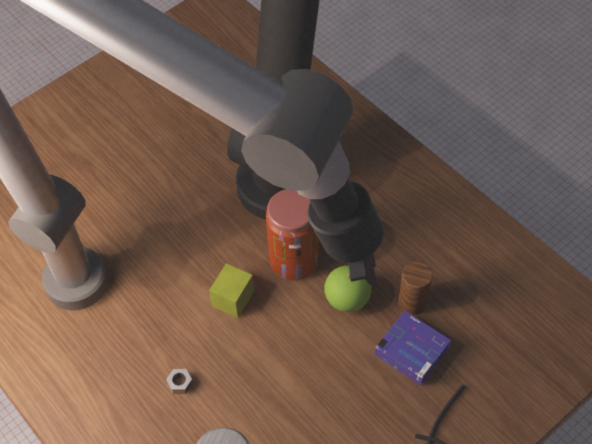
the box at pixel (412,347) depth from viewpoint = 5 ft
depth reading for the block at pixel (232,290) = 5 ft
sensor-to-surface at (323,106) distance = 3 ft
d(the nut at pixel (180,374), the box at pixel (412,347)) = 1 ft
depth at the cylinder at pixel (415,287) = 4 ft
